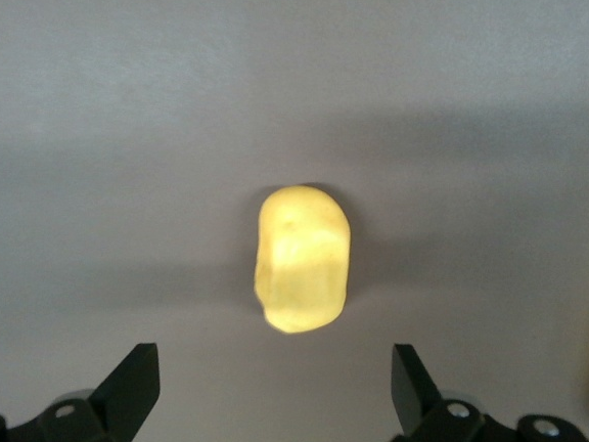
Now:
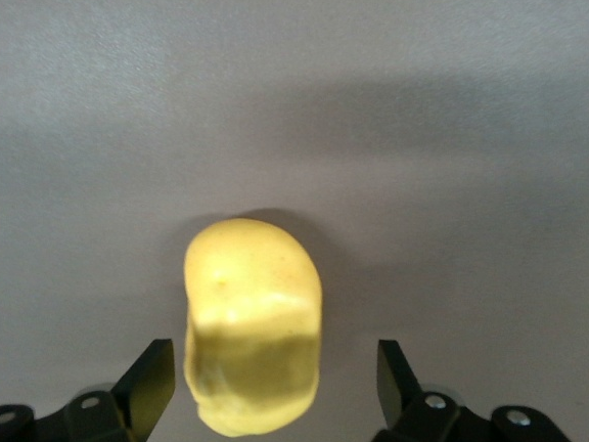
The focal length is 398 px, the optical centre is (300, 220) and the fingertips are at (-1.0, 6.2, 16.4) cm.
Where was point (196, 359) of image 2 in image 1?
[267, 275]
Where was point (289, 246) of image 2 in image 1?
[332, 203]
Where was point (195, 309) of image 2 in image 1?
[270, 240]
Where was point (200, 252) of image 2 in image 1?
[274, 204]
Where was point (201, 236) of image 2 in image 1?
[274, 195]
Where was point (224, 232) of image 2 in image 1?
[290, 192]
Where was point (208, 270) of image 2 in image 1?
[279, 215]
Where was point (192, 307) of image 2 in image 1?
[268, 239]
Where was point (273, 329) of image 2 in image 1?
[320, 253]
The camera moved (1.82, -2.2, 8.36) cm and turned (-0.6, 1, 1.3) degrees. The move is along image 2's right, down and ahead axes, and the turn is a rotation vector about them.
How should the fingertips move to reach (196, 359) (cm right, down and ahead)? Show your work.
Same point in image 1: (267, 275)
Lens distortion: small
With the camera's turn undone = (267, 275) rotated by (0.6, -1, -1.3) degrees = (261, 272)
Disparity in y = 272 - 359 = -87 px
Pixels from centre = 272 - 220 = 52 px
Depth = (focal length × move down - pixels from centre × move ahead) / disparity = (398 × (-2.2) - 52 × 8.36) / (-87) = (-875.6 - 434.72) / (-87) = -1310.32 / (-87) = 15.1 cm
Right of the camera = (x - centre x) × depth / focal length = (196 - 300) × 15.1 / 398 = -3.9 cm
Down from the camera = (y - centre y) × depth / focal length = (359 - 220) × 15.1 / 398 = 5.3 cm
From the fingertips = (right, down, depth) - fingertips = (-3.9, 5.3, 15.1) - (-1.0, 6.2, 16.4) = (-2.9, -0.9, -1.3) cm
If I closed now, would that point be between the fingertips? maybe
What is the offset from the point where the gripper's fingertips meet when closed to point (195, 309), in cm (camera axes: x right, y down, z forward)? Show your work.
Same point in image 1: (270, 240)
Lens distortion: small
With the camera's turn undone = (270, 240) rotated by (0.6, -1, -1.3) degrees = (263, 237)
Disparity in y = 237 - 309 = -72 px
Pixels from centre = 237 - 220 = 17 px
Depth = (focal length × move down - pixels from centre × move ahead) / disparity = (398 × (-2.2) - 17 × 8.36) / (-72) = (-875.6 - 142.12) / (-72) = -1017.72 / (-72) = 14.1 cm
Right of the camera = (x - centre x) × depth / focal length = (195 - 300) × 14.1 / 398 = -3.7 cm
Down from the camera = (y - centre y) × depth / focal length = (309 - 220) × 14.1 / 398 = 3.2 cm
From the fingertips = (right, down, depth) - fingertips = (-3.7, 3.2, 14.1) - (-1.0, 6.2, 16.4) = (-2.7, -3.0, -2.3) cm
If I closed now, would that point be between the fingertips? no
